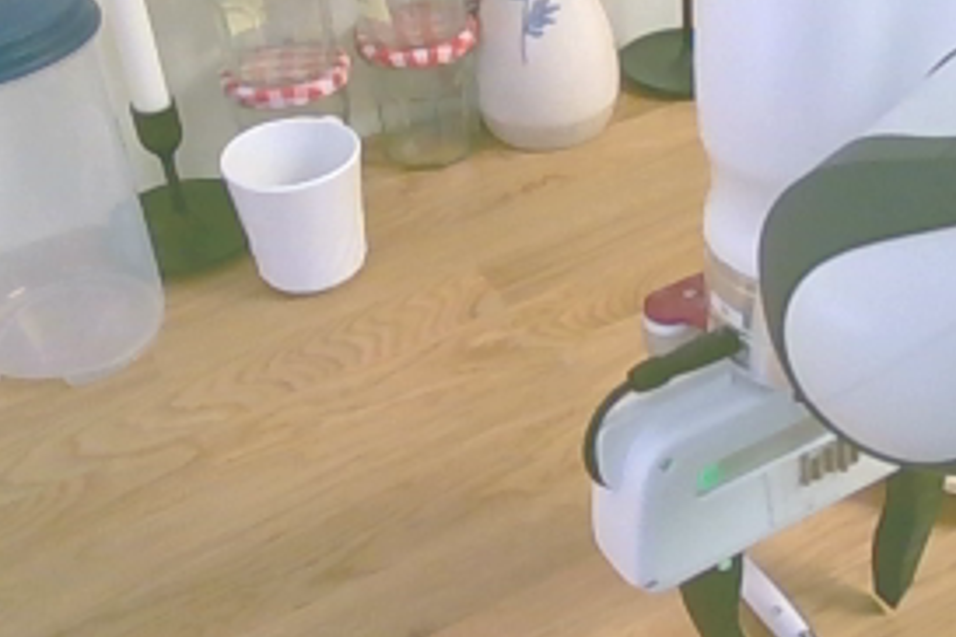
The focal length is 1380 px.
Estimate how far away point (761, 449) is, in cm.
52.4
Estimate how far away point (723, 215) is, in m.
0.485
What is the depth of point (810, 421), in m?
0.532
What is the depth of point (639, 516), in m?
0.501
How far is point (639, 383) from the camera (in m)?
0.489
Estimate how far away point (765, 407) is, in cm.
51.0
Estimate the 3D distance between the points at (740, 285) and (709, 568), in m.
0.128
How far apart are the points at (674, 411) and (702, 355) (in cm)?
2.3
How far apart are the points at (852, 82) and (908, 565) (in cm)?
27.7
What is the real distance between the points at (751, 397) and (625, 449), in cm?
5.0
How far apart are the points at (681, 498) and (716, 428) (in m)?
0.030
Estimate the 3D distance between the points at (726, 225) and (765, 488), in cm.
11.1
